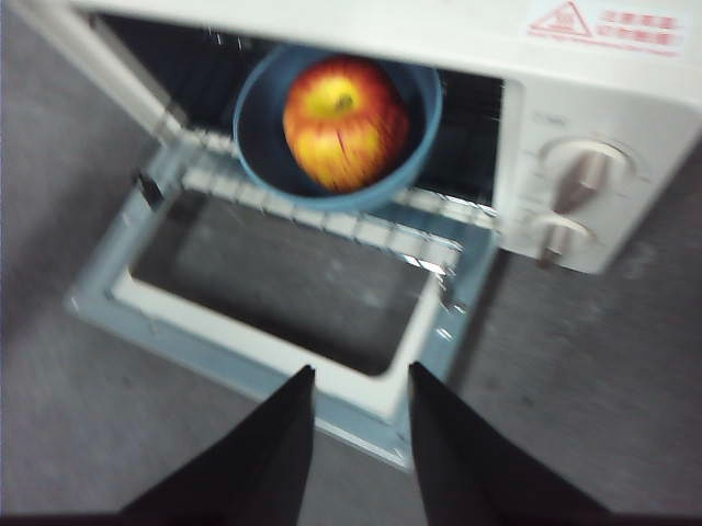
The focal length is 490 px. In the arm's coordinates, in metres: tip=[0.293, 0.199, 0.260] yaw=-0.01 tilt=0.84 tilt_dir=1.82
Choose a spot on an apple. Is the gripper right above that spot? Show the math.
Apple: pixel (342, 122)
Going straight down, the gripper lands at: (455, 450)
Offset right in the picture ≈ -0.037 m
Offset up in the picture ≈ 0.163 m
Picture right, in the arm's axes = (cos(yaw), sin(yaw)) = (cos(-0.01), sin(-0.01)) = (1.000, -0.010)
Picture up, in the arm's axes = (-sin(yaw), cos(yaw)) = (0.010, 1.000)
Move = offset right · picture right + offset up · picture up = -0.037 · (1.000, -0.010) + 0.163 · (0.010, 1.000) = (-0.035, 0.163) m
Goal = tip + move = (0.293, 0.199) + (-0.035, 0.163) = (0.258, 0.362) m
Distance to move = √((-0.035)² + 0.163²) = 0.167 m
Lined up (within 0.02 m)? 0.167 ≥ 0.02, so no
